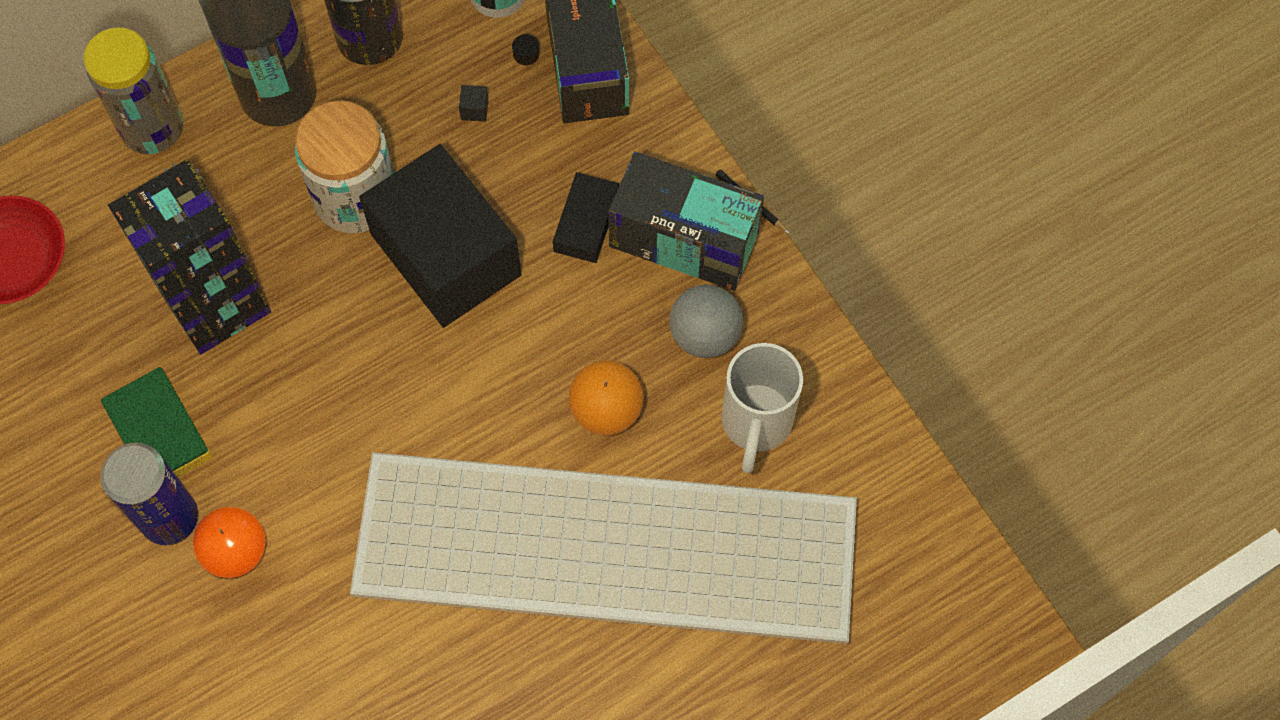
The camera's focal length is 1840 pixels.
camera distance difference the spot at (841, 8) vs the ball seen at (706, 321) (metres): 0.92
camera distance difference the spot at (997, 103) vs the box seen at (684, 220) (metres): 0.85
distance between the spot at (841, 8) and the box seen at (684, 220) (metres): 1.00
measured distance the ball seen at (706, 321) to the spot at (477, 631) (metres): 0.34
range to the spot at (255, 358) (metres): 1.69
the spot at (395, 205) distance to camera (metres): 1.65
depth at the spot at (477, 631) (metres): 1.60
